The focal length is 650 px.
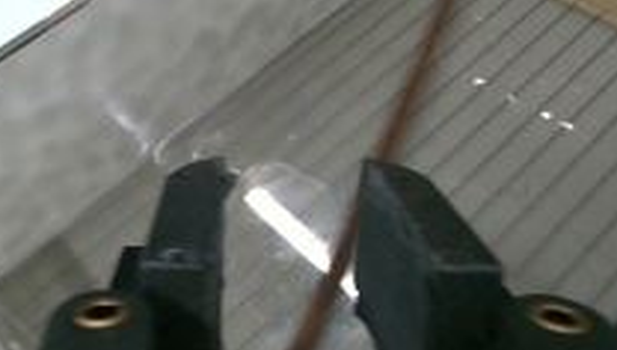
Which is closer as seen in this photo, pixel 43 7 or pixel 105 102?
pixel 105 102

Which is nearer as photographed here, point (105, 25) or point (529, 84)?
point (105, 25)

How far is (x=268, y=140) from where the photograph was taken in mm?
235

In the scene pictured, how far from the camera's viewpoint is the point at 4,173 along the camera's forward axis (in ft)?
0.625

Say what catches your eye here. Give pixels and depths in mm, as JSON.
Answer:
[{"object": "brown chopstick", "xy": [404, 114], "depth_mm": 238}]

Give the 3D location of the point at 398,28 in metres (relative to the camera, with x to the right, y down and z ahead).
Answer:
(0.035, -0.058, 0.261)

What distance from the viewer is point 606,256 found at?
20.6 cm

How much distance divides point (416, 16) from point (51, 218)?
6.33 inches

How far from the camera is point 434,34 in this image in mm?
258

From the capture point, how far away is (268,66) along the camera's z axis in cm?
25.4

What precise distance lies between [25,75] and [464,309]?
148 mm

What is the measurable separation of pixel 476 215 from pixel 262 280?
7.2cm

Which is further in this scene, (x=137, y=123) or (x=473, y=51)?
(x=473, y=51)

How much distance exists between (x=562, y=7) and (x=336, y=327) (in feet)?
0.514

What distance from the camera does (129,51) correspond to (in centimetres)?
20.1

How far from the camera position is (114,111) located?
0.210 meters

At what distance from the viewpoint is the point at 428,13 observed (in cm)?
26.4

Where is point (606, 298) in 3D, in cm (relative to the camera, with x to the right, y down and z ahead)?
(8.5, 3.6, 19.9)
